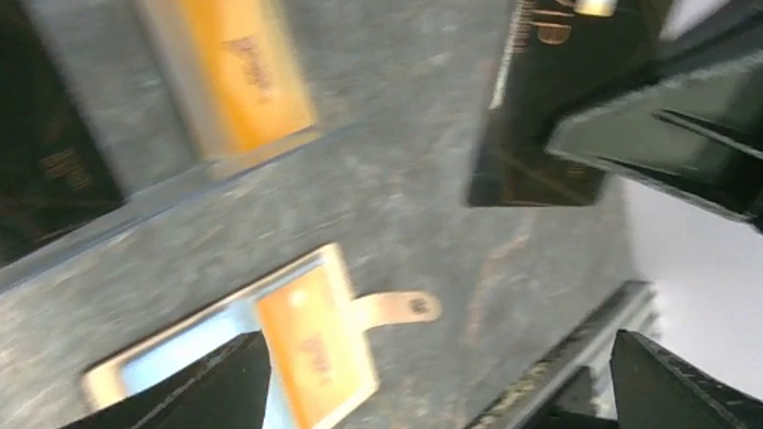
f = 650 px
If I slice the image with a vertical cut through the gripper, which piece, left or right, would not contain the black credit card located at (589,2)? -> left
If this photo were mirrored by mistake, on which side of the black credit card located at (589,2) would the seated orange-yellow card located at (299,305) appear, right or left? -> right
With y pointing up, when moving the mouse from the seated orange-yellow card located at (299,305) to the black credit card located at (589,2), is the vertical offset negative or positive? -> positive
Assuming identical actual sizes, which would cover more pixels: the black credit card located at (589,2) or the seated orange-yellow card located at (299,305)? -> the black credit card
